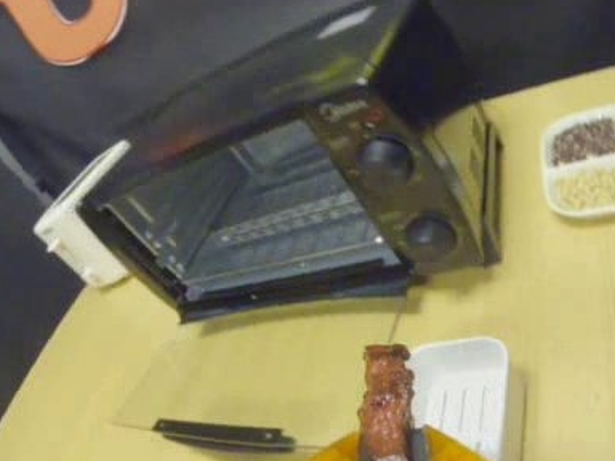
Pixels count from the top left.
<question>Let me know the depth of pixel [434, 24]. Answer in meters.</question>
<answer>About 0.423 meters.</answer>
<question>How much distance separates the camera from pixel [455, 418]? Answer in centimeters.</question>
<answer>About 28.5 centimeters.</answer>
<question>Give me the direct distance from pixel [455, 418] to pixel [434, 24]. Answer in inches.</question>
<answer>About 14.7 inches.</answer>
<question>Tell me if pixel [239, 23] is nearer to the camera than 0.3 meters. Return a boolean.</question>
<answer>False</answer>
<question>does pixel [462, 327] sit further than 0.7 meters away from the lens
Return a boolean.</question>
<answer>False</answer>
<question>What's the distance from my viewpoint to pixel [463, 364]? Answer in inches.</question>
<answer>About 12.0 inches.</answer>
